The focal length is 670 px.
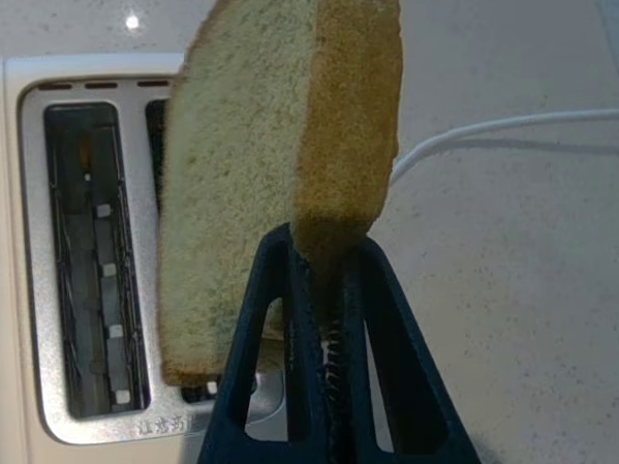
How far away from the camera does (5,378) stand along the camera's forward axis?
0.765ft

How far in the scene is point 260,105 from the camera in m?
0.134

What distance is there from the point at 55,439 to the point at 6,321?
0.048m

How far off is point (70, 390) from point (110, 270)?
50mm

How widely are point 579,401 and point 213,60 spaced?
1.398 feet

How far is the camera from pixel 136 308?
0.839ft

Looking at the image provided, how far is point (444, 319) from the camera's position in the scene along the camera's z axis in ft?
1.576

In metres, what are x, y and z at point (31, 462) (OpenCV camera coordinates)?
(-0.100, 0.083, 0.224)

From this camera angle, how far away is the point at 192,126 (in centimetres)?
17.1

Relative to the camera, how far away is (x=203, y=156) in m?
0.163

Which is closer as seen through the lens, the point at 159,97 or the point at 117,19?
the point at 159,97

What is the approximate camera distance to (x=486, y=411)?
46.6 centimetres

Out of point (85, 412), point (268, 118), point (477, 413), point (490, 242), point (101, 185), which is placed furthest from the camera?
point (490, 242)

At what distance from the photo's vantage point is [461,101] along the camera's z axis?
1.774 feet

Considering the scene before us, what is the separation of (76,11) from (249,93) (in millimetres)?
381

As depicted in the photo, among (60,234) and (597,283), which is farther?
(597,283)

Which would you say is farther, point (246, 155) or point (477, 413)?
point (477, 413)

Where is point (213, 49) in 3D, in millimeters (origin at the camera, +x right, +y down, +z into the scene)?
(-24, -45, 165)

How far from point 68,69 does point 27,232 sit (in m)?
0.073

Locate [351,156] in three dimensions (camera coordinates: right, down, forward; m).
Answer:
(0.006, -0.012, 0.105)

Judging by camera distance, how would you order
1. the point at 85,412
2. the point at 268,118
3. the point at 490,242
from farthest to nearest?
1. the point at 490,242
2. the point at 85,412
3. the point at 268,118

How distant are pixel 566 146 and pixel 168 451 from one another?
17.48 inches

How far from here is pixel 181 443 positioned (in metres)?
0.239
